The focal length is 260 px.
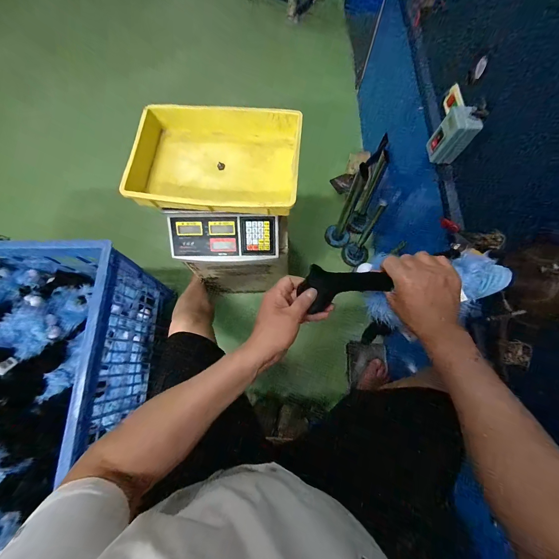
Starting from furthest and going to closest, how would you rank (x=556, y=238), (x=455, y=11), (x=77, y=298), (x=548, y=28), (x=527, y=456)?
1. (x=77, y=298)
2. (x=455, y=11)
3. (x=548, y=28)
4. (x=556, y=238)
5. (x=527, y=456)

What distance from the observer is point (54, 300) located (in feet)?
2.550

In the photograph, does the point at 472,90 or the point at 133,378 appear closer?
the point at 472,90

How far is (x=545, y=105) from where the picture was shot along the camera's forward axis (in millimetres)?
430

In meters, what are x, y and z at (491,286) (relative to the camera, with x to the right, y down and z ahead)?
(0.304, 0.011, 0.373)

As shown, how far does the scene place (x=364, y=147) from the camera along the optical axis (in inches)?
44.76

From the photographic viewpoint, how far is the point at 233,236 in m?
0.620

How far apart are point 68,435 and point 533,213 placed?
948 millimetres

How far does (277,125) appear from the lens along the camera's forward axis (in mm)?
611

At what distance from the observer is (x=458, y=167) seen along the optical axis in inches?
22.91

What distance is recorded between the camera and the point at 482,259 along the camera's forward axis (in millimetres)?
366

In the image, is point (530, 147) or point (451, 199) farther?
point (451, 199)

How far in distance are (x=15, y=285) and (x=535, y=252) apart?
47.14 inches

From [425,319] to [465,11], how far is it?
2.349 ft

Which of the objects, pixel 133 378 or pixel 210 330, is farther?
pixel 133 378

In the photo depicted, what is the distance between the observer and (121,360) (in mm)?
714

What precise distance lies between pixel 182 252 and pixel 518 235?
671 mm

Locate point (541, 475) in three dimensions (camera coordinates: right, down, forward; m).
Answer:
(0.284, 0.213, 0.283)

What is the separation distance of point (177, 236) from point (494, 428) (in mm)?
654

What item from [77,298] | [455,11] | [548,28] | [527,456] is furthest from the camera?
[77,298]

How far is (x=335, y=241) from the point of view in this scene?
3.506ft

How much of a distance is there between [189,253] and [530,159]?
69.1 cm

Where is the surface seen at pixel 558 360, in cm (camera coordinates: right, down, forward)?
(38.8, 11.2, 36.2)
